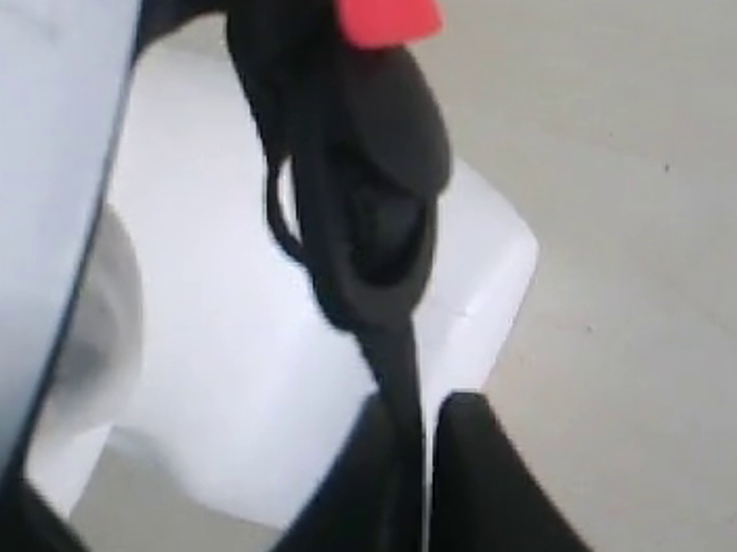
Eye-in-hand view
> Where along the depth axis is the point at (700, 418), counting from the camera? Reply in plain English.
The point at (700, 418) appears at a camera distance of 32.7 cm.
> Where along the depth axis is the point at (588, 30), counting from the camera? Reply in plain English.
The point at (588, 30) appears at a camera distance of 35.7 cm.
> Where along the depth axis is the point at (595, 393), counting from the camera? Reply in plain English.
The point at (595, 393) appears at a camera distance of 34.0 cm.
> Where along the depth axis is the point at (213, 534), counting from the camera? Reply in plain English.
The point at (213, 534) appears at a camera distance of 38.1 cm.
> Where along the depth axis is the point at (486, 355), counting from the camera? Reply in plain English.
The point at (486, 355) appears at a camera distance of 35.0 cm.
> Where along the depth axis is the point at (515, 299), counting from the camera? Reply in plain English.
The point at (515, 299) appears at a camera distance of 35.2 cm.
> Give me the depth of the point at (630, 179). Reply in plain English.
Looking through the camera, the point at (630, 179) is about 34.5 cm away.
